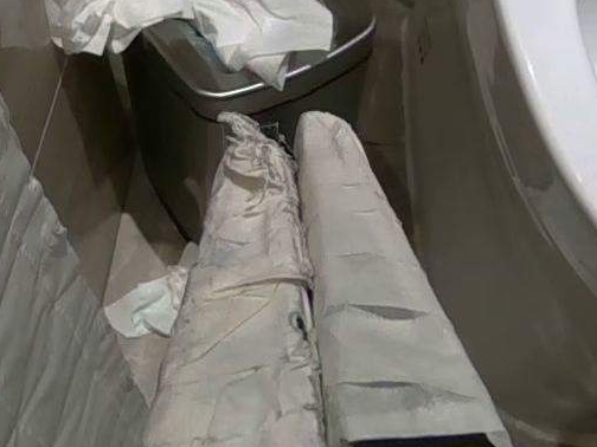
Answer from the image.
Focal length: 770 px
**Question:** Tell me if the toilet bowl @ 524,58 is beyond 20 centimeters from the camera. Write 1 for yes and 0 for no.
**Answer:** 1

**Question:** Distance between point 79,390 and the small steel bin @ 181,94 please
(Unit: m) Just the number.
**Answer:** 0.28

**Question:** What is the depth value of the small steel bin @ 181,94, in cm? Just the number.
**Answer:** 60

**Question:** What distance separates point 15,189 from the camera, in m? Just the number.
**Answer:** 0.27

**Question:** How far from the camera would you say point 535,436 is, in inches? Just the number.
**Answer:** 31

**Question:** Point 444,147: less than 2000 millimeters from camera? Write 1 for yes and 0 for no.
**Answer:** 1

